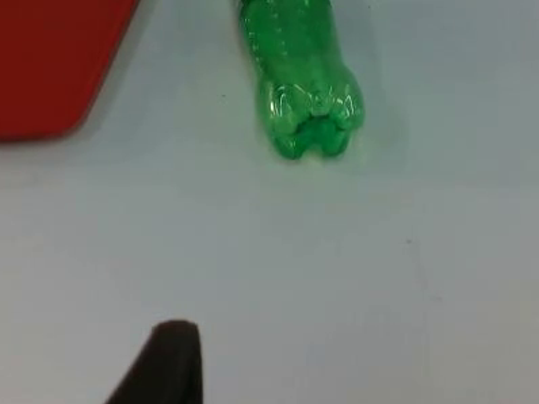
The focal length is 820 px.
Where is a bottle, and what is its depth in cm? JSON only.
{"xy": [309, 96], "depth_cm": 46.6}
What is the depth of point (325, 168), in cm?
49.1
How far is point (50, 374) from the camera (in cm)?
41.3
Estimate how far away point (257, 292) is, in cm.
43.9
